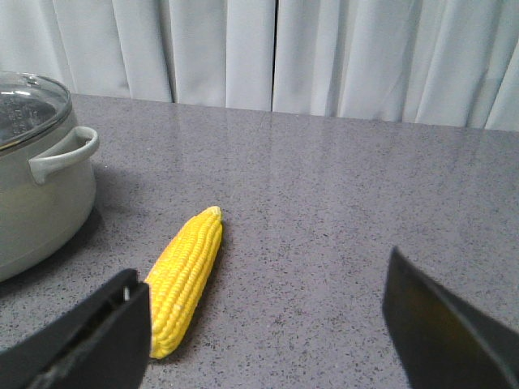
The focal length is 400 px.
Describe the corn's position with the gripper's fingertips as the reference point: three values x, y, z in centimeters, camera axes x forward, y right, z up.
(21.9, -7.0, -4.5)

